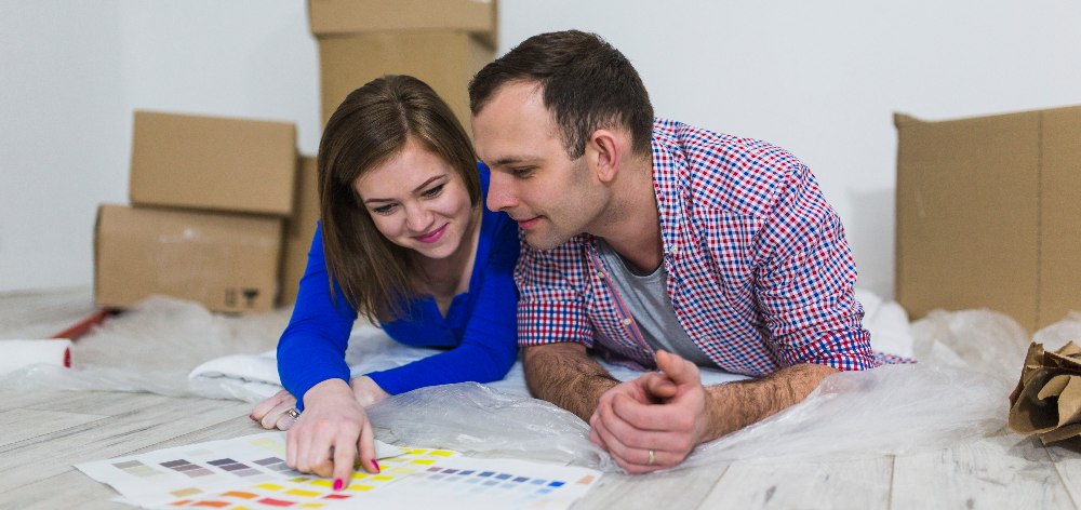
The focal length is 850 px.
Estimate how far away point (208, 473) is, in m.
0.975
